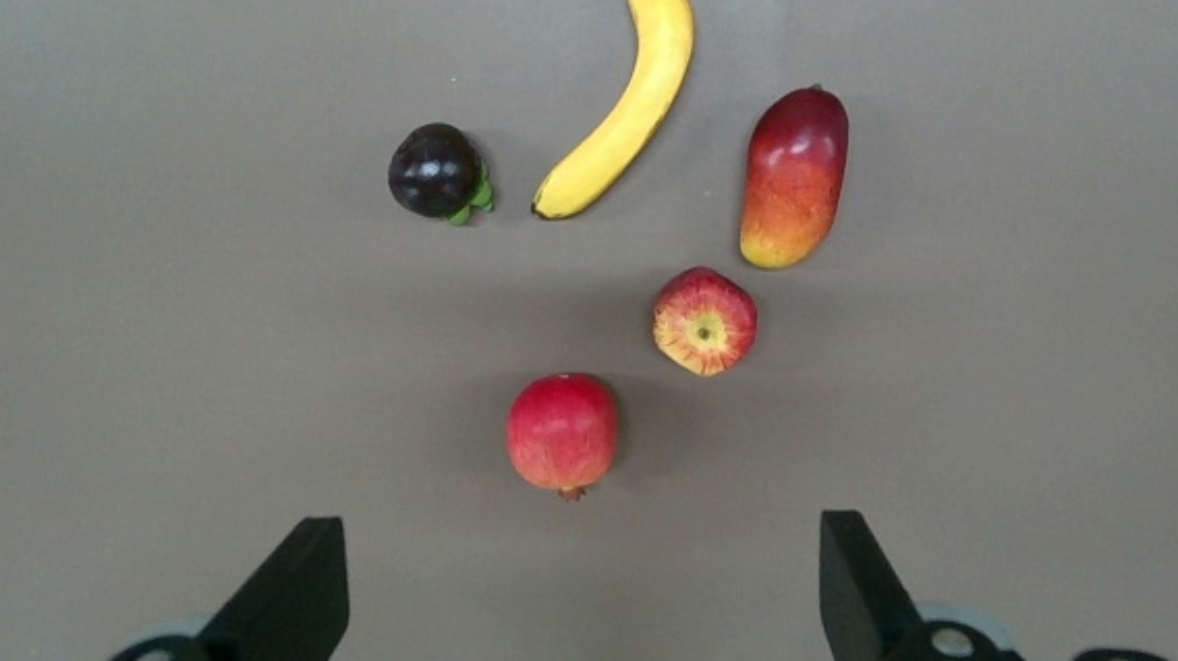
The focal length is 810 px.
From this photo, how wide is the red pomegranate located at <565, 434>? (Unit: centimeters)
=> 7 centimeters
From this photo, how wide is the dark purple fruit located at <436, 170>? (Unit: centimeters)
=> 6 centimeters
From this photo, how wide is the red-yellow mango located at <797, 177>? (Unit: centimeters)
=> 6 centimeters
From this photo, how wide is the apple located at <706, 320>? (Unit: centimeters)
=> 7 centimeters
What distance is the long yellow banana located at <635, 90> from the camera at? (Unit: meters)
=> 0.52 meters
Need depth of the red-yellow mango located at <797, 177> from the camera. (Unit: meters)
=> 0.50 meters
